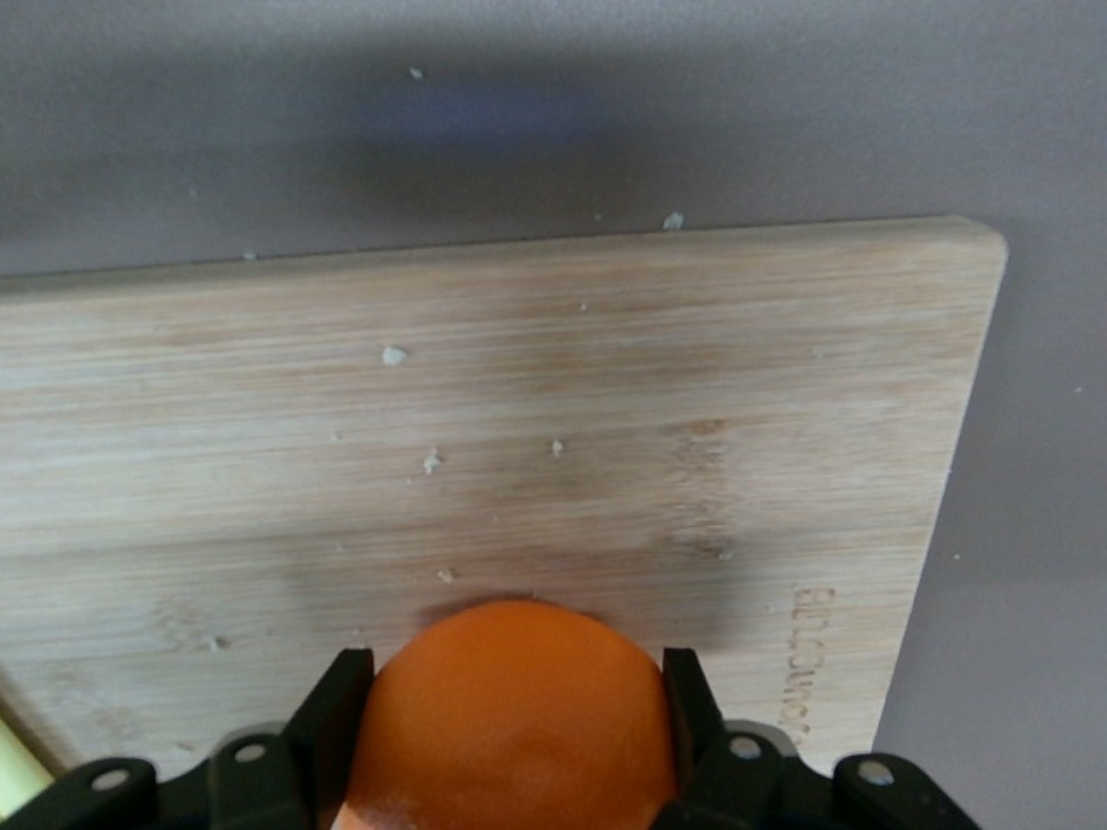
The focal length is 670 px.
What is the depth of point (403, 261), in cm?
12.3
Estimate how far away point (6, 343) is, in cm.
12.3
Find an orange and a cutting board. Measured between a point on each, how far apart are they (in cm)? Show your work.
Orange: pixel (521, 716), depth ≈ 12.3 cm
Cutting board: pixel (689, 431), depth ≈ 13.7 cm
Gap across the image ≈ 6.2 cm
Depth gap = 13.7 − 12.3 = 1.4 cm
Straight-line distance = √(gap across the image² + depth gap²) = √(6.2² + 1.4²) = 6.4 cm
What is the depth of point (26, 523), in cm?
14.3
